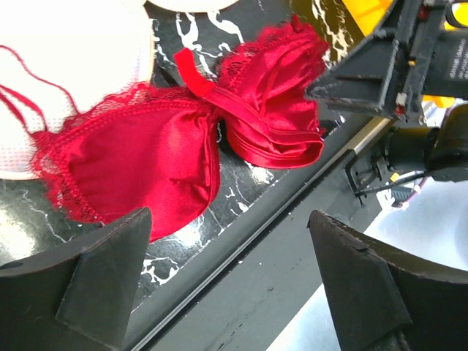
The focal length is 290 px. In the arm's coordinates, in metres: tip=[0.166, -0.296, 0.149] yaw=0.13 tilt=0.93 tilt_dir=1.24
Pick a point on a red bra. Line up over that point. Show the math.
Red bra: at (142, 150)
Where the gripper would land: (166, 192)
Gap right in the picture ≈ -0.019 m
Gap up in the picture ≈ 0.037 m
Picture right, in the arm's axes = (cos(yaw), sin(yaw)) = (cos(0.13), sin(0.13)) = (0.992, 0.130)
Picture up, in the arm's axes = (-sin(yaw), cos(yaw)) = (-0.130, 0.992)
Move = gap right × picture right + gap up × picture up = -0.019 × (0.992, 0.130) + 0.037 × (-0.130, 0.992) = (-0.024, 0.034) m
New position = tip + move = (0.166, -0.296) + (-0.024, 0.034) = (0.142, -0.262) m
Distance to move = √((-0.024)² + 0.034²) = 0.042 m
Lined up before the move (within 0.02 m)? 0.042 ≥ 0.02, so no
